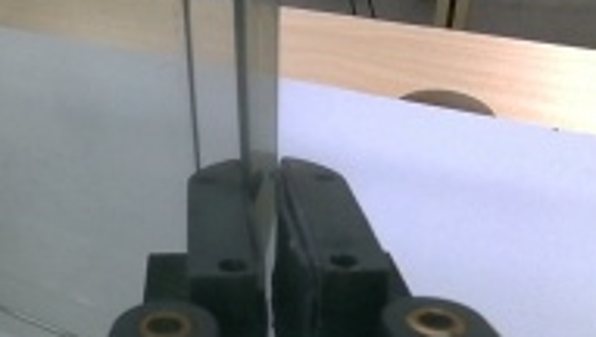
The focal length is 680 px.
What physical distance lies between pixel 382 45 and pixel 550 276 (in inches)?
7.38

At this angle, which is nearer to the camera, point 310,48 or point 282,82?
point 282,82

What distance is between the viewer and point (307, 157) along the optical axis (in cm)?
28.0

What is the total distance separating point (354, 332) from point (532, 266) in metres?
0.17

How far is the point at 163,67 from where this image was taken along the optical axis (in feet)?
0.32

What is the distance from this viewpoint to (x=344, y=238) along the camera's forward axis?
0.280 feet

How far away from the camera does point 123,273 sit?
0.14m

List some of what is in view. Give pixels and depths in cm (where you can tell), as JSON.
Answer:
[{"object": "wooden strip", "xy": [541, 85], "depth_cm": 35.6}, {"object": "clear lid", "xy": [10, 98]}]

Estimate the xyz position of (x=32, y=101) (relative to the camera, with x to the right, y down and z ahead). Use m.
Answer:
(-0.051, -0.013, 0.126)

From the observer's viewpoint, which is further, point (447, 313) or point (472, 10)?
point (472, 10)

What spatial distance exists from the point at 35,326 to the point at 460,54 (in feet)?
0.91

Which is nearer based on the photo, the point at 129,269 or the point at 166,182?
the point at 166,182

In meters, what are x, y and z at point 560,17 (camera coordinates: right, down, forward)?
(0.582, -0.341, 1.629)

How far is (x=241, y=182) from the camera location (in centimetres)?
9.8

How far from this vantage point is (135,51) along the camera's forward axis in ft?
0.33

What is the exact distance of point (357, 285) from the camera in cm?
7.8

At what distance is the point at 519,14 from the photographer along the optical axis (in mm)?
1644
